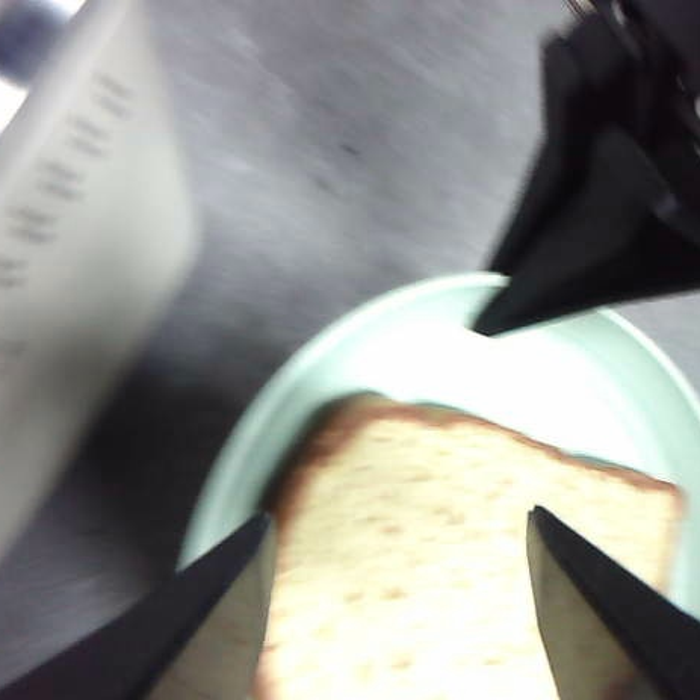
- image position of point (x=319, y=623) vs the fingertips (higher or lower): lower
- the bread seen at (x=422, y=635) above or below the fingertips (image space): below
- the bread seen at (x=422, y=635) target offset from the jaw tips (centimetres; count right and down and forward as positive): +0, +6, +4
